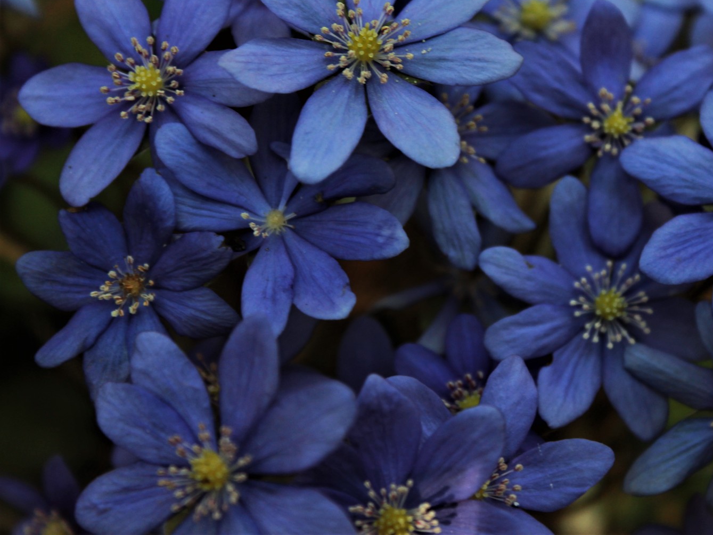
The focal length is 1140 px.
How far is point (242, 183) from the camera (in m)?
0.115
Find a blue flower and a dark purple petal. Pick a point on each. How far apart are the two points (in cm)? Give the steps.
Blue flower: at (215, 451), depth ≈ 10.7 cm
Dark purple petal: at (247, 374), depth ≈ 10.3 cm
Difference across the image ≈ 0.8 cm
Depth difference = 10.7 - 10.3 = 0.4 cm
Distance = √(difference across the image² + depth difference²) = √(0.8² + 0.4²) = 0.9 cm
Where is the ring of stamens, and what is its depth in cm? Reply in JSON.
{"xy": [365, 43], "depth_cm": 11.5}
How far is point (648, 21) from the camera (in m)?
0.149
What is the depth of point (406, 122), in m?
0.112
